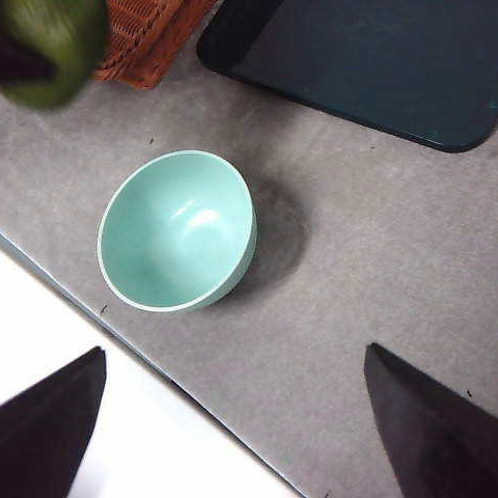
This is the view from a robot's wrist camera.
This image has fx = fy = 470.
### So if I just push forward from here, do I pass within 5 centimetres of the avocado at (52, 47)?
no

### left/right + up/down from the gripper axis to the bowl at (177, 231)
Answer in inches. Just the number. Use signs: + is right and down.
(-1.9, 2.1)

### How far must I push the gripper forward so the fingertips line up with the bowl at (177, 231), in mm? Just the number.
255

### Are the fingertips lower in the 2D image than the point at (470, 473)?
no

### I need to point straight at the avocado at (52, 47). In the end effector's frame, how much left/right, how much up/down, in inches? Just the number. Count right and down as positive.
(-2.8, -3.1)

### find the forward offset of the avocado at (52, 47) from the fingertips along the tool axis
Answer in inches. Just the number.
3.5

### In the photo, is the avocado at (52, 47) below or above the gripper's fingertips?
above

